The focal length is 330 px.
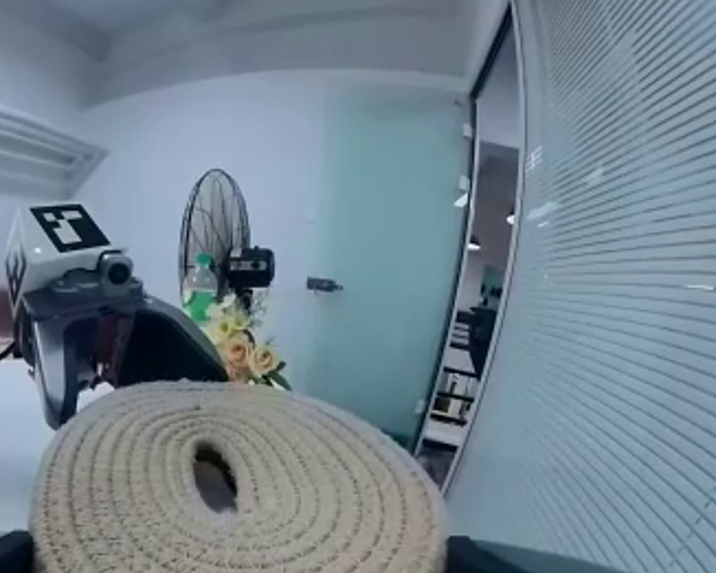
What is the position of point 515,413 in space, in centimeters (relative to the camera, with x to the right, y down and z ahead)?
(47.7, 34.1, 95.3)

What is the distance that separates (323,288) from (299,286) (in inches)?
6.43

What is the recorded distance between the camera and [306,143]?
2.13 metres

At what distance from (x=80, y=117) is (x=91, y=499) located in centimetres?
347.7

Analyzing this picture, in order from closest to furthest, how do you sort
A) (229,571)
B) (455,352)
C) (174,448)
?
(229,571) → (174,448) → (455,352)

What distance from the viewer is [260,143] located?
2149mm

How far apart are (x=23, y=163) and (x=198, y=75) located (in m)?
1.53

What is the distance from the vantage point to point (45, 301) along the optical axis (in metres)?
0.16

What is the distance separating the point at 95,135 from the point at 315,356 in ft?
8.50

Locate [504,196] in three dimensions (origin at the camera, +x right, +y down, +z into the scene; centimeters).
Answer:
(85.5, -53.4, 205.7)

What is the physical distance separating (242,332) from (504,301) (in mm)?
1059

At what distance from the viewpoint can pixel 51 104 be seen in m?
1.91

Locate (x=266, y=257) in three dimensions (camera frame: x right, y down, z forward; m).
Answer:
(-0.325, -0.113, 1.216)

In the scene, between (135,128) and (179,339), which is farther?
(135,128)

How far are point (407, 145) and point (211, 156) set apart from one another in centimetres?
125.6

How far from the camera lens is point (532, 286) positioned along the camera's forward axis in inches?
41.51

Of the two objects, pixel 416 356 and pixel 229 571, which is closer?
pixel 229 571

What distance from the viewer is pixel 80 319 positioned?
0.18 m

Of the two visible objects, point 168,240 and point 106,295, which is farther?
point 168,240

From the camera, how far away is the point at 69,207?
8.10 inches

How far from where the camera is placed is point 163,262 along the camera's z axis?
85.88 inches

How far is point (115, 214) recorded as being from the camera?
7.270ft

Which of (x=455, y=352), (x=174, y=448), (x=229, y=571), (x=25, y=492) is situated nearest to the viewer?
(x=229, y=571)
